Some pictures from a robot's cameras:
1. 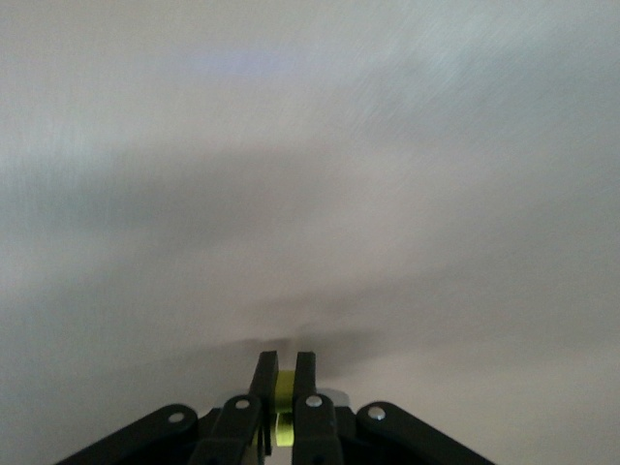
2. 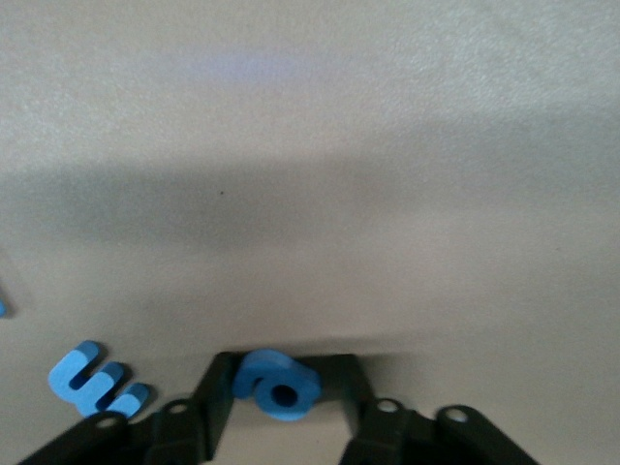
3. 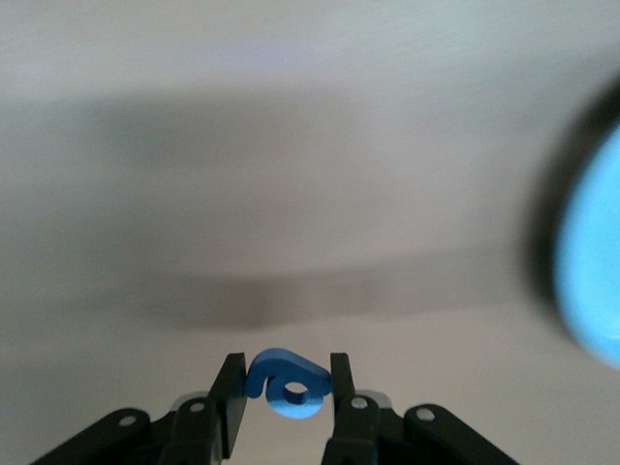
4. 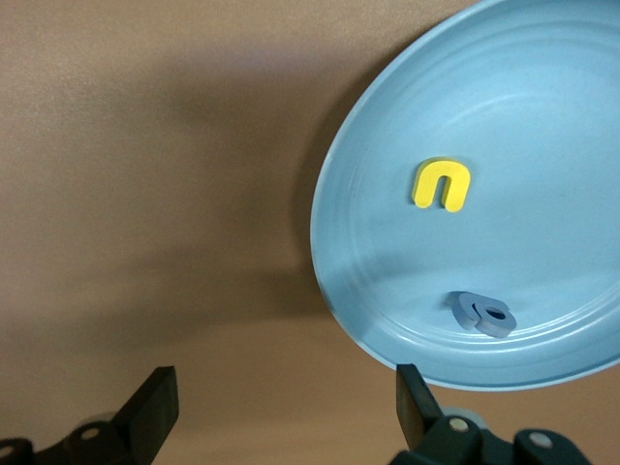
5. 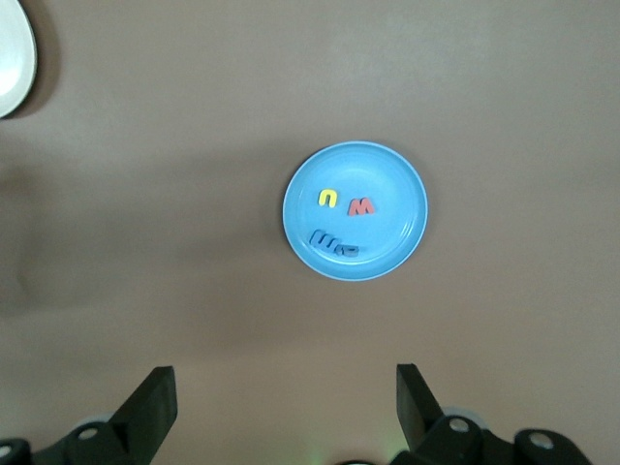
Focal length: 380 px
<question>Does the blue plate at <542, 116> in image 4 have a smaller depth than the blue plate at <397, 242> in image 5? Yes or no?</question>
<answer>yes</answer>
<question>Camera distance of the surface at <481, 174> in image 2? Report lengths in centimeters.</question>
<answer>13.1</answer>
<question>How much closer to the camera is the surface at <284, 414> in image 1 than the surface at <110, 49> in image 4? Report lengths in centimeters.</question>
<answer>2.2</answer>
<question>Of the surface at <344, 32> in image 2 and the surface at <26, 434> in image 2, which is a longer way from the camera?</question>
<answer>surface at <26, 434> in image 2</answer>
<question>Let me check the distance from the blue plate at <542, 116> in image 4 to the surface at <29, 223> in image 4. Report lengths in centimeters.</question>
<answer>26.1</answer>
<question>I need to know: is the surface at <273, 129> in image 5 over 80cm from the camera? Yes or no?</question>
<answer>no</answer>
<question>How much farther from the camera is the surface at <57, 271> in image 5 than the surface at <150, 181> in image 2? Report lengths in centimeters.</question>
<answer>44.0</answer>
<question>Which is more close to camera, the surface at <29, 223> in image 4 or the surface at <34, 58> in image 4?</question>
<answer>surface at <34, 58> in image 4</answer>
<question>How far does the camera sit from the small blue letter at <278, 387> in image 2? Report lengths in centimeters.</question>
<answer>15.1</answer>
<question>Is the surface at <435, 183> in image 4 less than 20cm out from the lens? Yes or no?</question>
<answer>yes</answer>
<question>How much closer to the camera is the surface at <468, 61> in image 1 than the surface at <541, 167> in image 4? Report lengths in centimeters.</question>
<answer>2.8</answer>
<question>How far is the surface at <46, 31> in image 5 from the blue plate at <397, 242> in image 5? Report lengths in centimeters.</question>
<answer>53.6</answer>
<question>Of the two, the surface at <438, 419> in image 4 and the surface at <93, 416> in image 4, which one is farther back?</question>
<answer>surface at <93, 416> in image 4</answer>
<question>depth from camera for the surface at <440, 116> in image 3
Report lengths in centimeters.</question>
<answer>18.4</answer>
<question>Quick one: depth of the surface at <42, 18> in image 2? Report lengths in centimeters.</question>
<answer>12.4</answer>
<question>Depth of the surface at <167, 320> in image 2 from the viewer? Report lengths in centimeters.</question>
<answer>15.1</answer>
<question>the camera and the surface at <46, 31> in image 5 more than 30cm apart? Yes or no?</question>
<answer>yes</answer>
